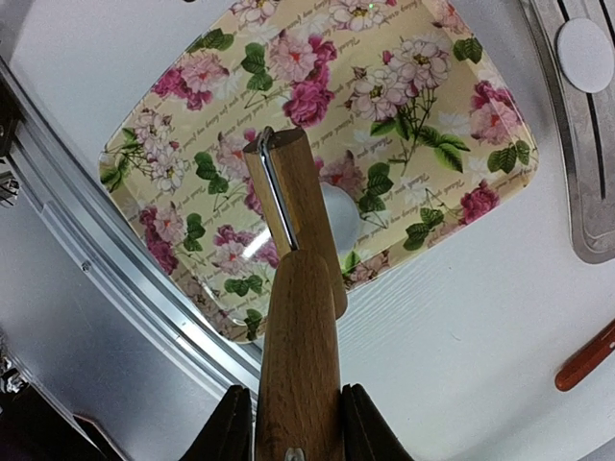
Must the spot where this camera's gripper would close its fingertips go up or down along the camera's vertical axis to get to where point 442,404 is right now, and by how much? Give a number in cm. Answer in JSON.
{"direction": "down", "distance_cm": 12.6}

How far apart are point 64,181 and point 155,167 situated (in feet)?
0.412

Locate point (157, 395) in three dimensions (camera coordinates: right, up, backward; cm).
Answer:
(-18.1, -20.7, -35.7)

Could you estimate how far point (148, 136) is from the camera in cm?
24.7

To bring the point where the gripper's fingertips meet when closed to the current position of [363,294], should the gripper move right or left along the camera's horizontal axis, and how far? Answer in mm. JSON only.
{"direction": "right", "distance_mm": 49}

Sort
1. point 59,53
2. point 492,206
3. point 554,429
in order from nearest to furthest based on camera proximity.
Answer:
point 492,206, point 59,53, point 554,429

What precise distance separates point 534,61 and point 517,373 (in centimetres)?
27.5

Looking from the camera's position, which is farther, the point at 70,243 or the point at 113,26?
the point at 70,243

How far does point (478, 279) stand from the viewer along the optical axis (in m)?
0.235

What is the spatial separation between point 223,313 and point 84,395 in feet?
1.191

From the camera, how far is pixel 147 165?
0.256m

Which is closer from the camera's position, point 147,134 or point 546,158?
point 546,158

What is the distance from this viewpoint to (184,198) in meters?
0.259

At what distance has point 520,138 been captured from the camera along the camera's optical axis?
190mm

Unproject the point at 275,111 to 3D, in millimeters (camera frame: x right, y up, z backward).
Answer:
(-17, 83, -220)

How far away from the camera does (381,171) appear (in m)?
0.220

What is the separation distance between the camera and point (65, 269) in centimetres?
32.0

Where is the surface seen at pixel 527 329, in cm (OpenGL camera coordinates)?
(20.2, -8.8, -23.9)

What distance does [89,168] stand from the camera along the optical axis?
277 millimetres

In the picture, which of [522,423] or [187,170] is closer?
[187,170]

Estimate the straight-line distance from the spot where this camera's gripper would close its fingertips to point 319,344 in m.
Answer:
0.017

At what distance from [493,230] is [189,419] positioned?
0.401m

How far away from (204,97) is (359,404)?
0.225m

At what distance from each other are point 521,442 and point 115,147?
0.552 m

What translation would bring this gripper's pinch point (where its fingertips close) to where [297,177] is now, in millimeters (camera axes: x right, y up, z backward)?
(-4, 74, -48)

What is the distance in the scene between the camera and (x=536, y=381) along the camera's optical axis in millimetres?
255

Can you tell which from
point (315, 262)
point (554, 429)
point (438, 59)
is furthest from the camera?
point (554, 429)
